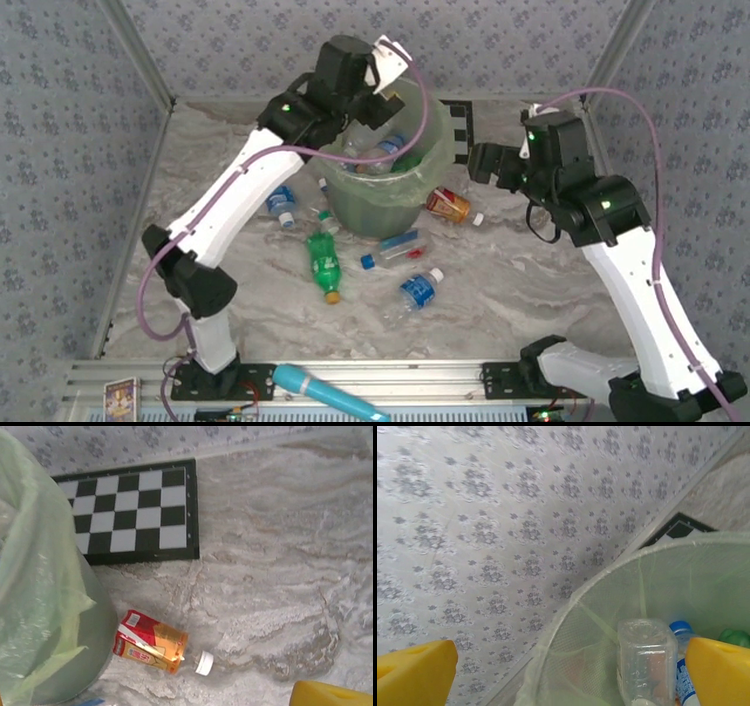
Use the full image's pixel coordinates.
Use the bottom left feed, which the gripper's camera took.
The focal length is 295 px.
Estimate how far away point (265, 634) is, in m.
0.41
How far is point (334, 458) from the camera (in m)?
0.50
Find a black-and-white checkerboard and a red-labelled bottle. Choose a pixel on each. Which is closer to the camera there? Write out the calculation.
Black-and-white checkerboard: at (126, 512), depth ≈ 49.5 cm
Red-labelled bottle: at (154, 642), depth ≈ 37.3 cm
Depths: 37.3 < 49.5
Closer: red-labelled bottle
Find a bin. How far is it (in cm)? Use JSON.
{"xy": [14, 555], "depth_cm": 18.1}
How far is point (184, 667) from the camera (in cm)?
41.1
